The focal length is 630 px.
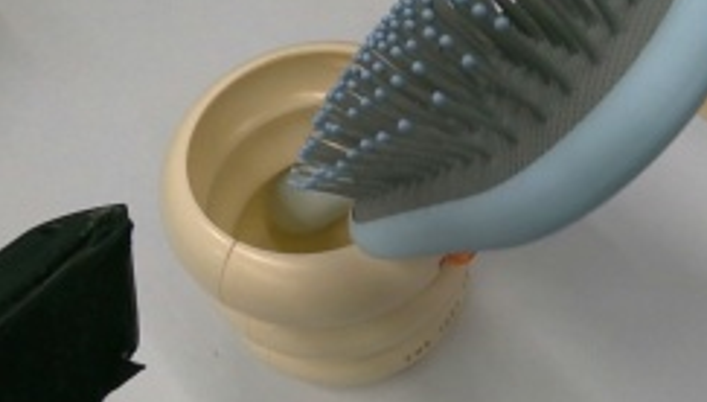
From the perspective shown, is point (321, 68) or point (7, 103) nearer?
point (321, 68)

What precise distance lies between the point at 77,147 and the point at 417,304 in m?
0.220

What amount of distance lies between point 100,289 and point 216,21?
1.052 ft

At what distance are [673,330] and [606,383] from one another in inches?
1.43

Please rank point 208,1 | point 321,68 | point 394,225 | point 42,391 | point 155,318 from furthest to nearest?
point 208,1, point 155,318, point 321,68, point 394,225, point 42,391

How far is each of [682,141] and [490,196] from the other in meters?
0.235

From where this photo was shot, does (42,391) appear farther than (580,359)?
No

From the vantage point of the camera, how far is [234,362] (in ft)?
0.869

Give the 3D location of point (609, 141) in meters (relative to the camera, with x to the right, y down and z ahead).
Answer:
(0.037, -0.009, 0.089)

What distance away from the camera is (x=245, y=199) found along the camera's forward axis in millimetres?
237

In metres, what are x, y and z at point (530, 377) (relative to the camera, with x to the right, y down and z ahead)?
(0.070, 0.069, 0.248)

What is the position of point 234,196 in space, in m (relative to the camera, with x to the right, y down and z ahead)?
(-0.043, -0.002, 0.232)

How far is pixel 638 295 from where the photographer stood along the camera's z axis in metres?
0.259

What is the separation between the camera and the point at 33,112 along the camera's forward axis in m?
0.351

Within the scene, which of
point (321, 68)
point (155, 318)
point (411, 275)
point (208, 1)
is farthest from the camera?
point (208, 1)

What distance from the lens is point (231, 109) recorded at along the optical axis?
8.63 inches

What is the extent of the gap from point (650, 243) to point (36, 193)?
0.294m

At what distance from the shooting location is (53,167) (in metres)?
0.329

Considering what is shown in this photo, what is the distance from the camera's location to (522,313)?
0.261 meters

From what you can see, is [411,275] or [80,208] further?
[80,208]

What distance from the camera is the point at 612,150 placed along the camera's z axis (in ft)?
0.292

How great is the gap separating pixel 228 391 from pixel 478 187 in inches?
7.28

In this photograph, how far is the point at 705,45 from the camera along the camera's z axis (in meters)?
0.086
